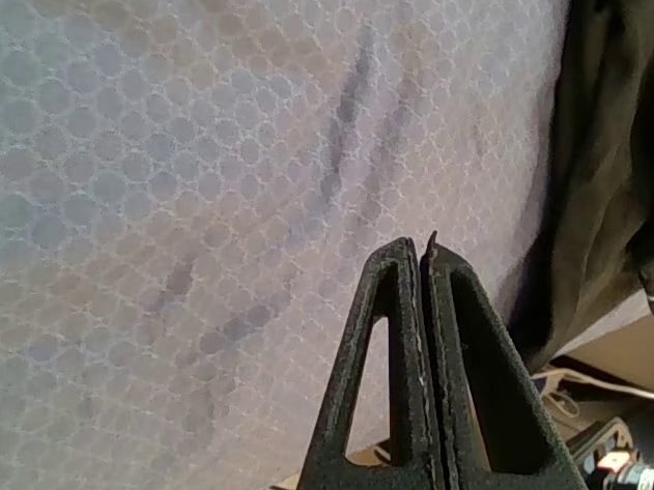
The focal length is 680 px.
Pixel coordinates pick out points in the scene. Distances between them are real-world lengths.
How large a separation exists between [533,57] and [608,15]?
4.0 centimetres

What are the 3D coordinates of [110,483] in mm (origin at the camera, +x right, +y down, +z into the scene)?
(-63, 69, 193)

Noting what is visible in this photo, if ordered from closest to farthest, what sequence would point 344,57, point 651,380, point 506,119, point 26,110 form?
point 26,110 < point 344,57 < point 506,119 < point 651,380

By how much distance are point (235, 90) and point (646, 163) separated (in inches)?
10.12

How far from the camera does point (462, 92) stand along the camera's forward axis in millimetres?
248

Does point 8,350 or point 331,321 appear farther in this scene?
point 331,321

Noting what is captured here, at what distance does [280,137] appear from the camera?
0.627ft

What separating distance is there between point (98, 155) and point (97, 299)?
1.37 inches

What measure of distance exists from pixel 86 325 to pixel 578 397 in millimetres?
1374

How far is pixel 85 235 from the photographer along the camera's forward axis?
154mm

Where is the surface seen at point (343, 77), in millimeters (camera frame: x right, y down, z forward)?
(5, -49, 203)

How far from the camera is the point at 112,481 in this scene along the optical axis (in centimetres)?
19.4

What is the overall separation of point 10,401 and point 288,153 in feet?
0.31

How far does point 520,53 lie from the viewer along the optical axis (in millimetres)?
268

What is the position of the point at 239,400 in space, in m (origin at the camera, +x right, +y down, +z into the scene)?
(-0.028, 0.050, 0.216)

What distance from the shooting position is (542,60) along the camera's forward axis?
0.923 ft

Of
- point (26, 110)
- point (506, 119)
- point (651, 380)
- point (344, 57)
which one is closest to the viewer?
point (26, 110)

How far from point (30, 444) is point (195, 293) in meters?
0.06

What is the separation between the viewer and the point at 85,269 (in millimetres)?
157

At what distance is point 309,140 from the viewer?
0.20 meters

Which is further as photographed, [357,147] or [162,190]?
[357,147]

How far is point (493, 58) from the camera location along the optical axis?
0.837ft

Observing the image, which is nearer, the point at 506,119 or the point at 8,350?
the point at 8,350
